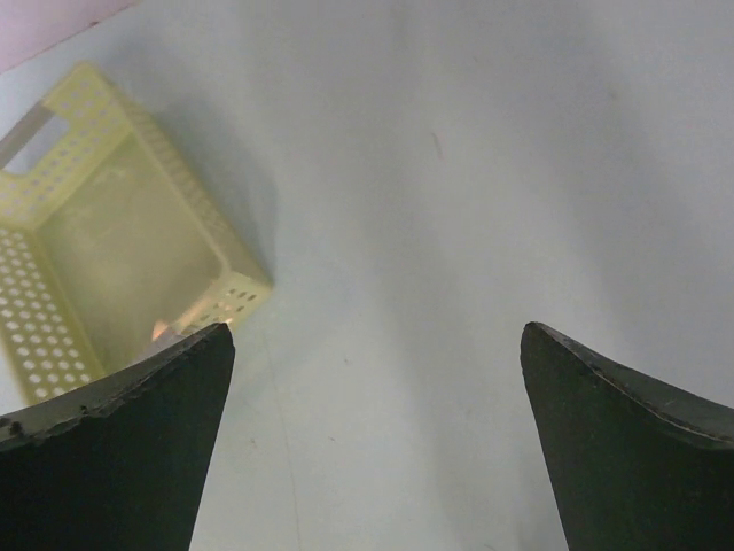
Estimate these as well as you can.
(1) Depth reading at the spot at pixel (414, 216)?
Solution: about 40.8 centimeters
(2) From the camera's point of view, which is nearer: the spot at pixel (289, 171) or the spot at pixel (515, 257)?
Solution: the spot at pixel (515, 257)
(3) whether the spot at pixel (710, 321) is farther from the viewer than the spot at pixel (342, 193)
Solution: no
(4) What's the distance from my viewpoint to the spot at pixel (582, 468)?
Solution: about 10.4 centimeters
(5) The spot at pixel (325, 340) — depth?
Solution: about 41.1 centimeters
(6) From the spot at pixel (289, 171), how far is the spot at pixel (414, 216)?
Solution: about 13.2 centimeters
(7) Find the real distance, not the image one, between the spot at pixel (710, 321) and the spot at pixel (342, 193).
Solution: about 29.4 centimeters
